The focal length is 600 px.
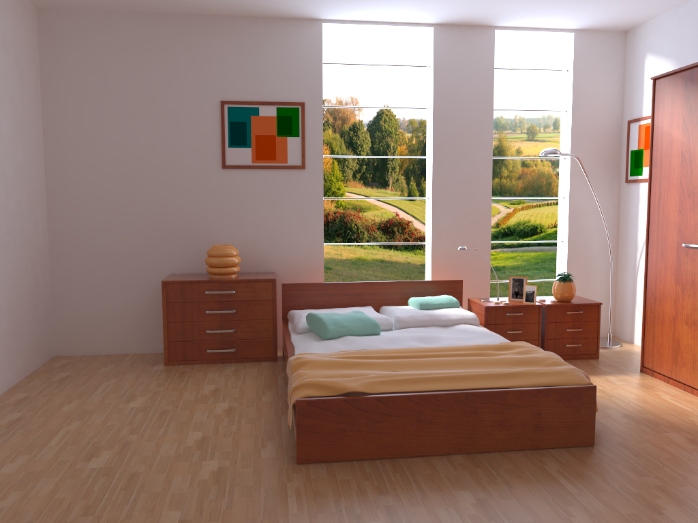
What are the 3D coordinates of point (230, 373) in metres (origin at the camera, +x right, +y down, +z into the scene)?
(-0.82, 0.77, 4.17)

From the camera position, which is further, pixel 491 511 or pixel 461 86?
pixel 461 86

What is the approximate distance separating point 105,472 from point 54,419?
847 millimetres

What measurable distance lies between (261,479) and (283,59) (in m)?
3.27

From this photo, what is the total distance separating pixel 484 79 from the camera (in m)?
4.92

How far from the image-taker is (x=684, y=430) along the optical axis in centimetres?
309

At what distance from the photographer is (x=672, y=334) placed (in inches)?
151

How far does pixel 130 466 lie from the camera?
268 centimetres

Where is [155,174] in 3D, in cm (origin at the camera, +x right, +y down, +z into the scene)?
(-148, -67, 463)

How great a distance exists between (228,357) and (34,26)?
2765 millimetres

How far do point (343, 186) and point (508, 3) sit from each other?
9.94 feet

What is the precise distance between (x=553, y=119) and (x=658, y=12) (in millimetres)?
2278

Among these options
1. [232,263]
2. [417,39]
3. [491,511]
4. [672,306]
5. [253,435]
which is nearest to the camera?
[491,511]

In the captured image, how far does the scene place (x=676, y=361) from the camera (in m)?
3.81

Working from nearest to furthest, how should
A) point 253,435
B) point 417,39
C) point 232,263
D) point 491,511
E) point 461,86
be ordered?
point 491,511
point 253,435
point 232,263
point 461,86
point 417,39

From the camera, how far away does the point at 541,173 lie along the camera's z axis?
689cm

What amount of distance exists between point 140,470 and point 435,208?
124 inches

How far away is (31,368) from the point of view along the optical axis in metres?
4.19

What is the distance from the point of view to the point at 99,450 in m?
2.86

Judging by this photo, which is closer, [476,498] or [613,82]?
[476,498]

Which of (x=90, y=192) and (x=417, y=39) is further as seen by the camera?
(x=417, y=39)

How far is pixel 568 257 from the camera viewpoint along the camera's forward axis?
516cm

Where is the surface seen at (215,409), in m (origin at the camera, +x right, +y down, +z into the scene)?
(-0.76, 0.84, 3.43)
